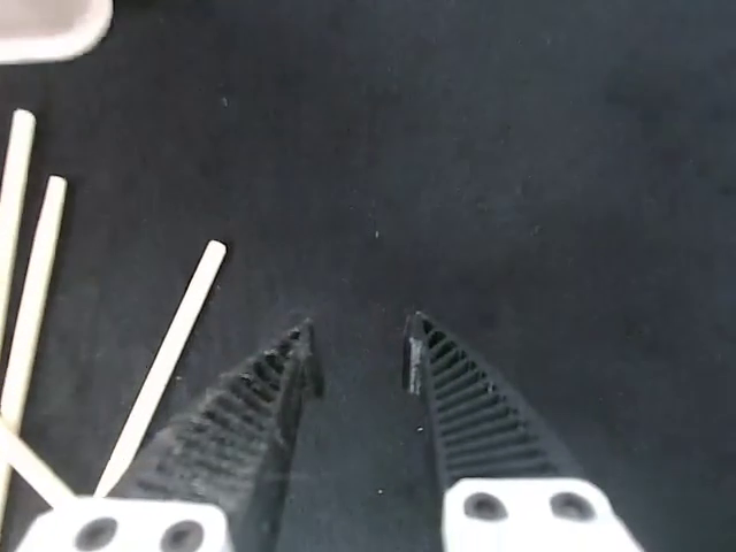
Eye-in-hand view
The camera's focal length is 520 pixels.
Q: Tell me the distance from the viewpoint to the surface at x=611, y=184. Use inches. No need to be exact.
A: About 7 in.
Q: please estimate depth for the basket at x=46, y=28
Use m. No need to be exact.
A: 0.17 m or so.
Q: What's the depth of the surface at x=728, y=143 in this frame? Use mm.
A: Roughly 179 mm from the viewpoint.
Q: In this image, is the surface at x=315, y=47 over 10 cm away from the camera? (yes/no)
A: yes
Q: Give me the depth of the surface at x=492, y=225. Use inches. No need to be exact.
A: I'd estimate 7 in.
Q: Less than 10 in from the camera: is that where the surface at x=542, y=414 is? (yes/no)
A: yes
